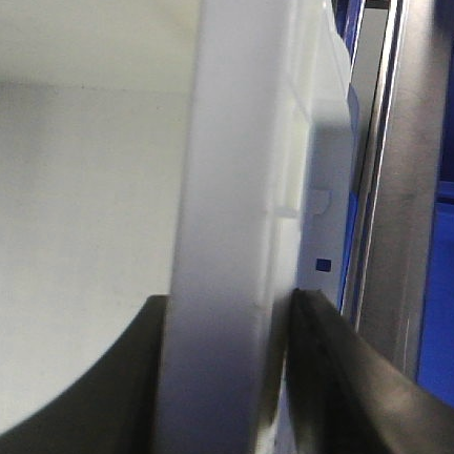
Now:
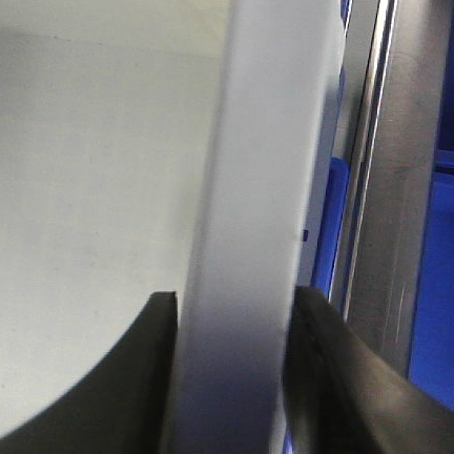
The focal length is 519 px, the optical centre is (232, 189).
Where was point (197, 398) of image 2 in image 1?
moved
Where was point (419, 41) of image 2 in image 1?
[421, 78]
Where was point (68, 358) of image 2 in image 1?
hidden
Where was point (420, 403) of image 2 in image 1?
on the gripper
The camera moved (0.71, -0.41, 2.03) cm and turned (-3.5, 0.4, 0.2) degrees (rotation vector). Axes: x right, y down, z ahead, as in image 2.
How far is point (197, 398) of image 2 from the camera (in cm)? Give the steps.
In image 1: it moved, so can't triangulate
Depth by eye ≈ 8.3 cm
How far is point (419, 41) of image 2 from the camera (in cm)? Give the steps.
In image 1: (421, 78)
Lens distortion: small
Without the rotation = (421, 78) rotated by (3.5, -0.4, -0.2) degrees = (419, 44)
Disparity in y = 44 − 41 = 3 px, too small to triangulate
Depth by eye ≈ 32.8 cm
